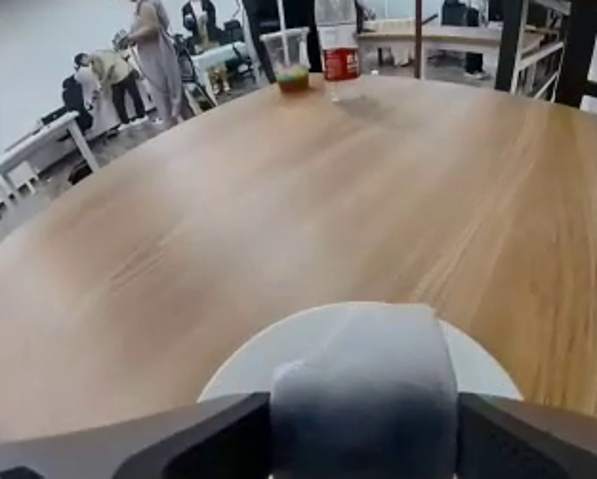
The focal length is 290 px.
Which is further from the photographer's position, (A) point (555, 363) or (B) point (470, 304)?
(B) point (470, 304)

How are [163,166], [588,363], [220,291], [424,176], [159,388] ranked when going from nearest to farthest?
[588,363] < [159,388] < [220,291] < [424,176] < [163,166]

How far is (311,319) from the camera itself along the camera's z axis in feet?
0.536

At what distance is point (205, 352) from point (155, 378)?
37 mm

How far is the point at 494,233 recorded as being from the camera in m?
0.187

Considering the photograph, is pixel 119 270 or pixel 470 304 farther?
pixel 119 270

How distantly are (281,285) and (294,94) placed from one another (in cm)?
50.1

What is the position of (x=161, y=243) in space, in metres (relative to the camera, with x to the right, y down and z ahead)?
(-0.134, 0.003, 0.278)

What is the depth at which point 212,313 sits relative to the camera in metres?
0.197

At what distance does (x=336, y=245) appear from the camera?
218mm

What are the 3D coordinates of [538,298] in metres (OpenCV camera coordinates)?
(0.148, 0.036, 0.139)

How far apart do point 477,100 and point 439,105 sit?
83 millimetres

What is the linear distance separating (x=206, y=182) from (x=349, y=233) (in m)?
0.208

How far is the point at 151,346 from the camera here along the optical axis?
0.621 feet

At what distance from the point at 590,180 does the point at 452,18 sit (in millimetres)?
5632

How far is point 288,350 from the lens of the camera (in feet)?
0.503

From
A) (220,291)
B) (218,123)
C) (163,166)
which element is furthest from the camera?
(218,123)

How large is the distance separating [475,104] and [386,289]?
40.2 centimetres

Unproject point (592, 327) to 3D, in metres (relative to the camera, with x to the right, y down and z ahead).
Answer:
(0.172, 0.052, 0.112)

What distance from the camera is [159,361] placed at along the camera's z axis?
0.178m

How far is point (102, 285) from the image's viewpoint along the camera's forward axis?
255 mm

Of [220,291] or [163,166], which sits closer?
[220,291]

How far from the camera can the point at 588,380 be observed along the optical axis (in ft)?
0.309
